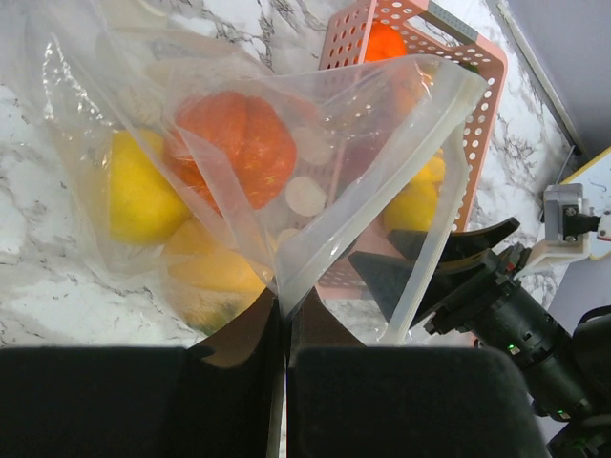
Could you estimate how far the marble table at (x=29, y=286) is from the camera? (Unit: centimeters)
Answer: 30.6 cm
Estimate how far from the lens the yellow fruit at (x=138, y=196) is. (Unit: centimeters)
Answer: 22.3 cm
Checking: how far is the point at (x=239, y=345) from my camera right now? (Unit: centimeters)
Answer: 7.7 cm
